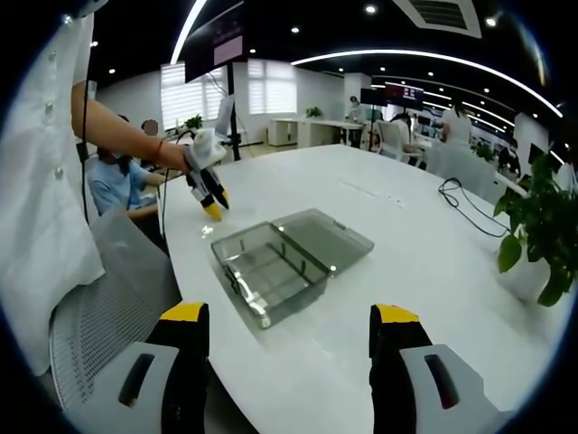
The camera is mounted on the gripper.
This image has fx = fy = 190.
The distance from the camera to pixel (433, 285) is 0.255 m.
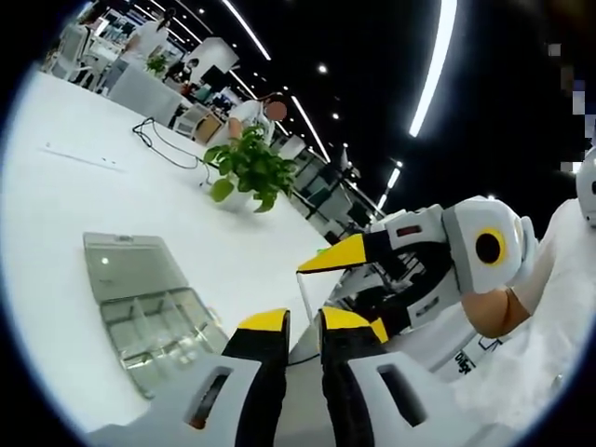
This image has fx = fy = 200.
The distance from the camera to pixel (168, 233) is 0.353 m.
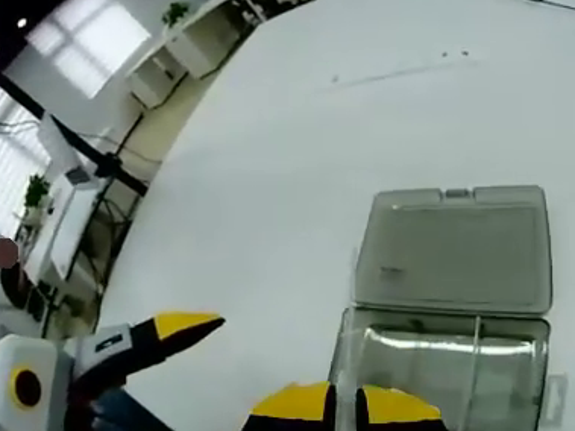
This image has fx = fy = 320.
The distance from the camera to pixel (261, 296) is 0.364 m.
